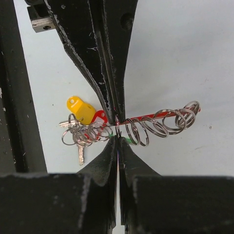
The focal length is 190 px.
depth to the yellow tag located at x=80, y=110 - 27.3 cm.
range the plain silver key located at x=81, y=155 to the yellow tag located at x=80, y=110 - 6.6 cm.
the plain silver key located at x=81, y=155 or the point at x=116, y=24 farther away - The plain silver key located at x=81, y=155.
